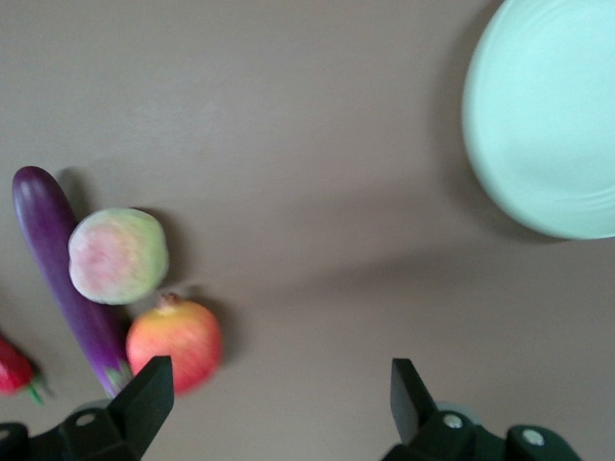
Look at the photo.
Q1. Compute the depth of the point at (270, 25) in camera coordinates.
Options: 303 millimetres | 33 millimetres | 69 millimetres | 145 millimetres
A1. 303 millimetres

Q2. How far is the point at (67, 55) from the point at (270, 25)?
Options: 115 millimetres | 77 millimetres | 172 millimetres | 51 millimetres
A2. 172 millimetres

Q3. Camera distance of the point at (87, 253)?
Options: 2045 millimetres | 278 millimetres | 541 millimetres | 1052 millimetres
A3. 278 millimetres

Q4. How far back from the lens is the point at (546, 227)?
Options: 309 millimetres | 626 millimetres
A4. 309 millimetres

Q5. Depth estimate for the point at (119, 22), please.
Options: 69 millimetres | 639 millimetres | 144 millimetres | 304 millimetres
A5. 304 millimetres

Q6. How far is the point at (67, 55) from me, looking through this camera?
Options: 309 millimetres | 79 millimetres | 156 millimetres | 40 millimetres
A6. 309 millimetres

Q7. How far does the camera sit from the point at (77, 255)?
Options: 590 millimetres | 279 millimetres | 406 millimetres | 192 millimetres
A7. 279 millimetres

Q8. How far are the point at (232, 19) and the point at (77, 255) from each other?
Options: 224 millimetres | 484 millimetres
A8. 224 millimetres

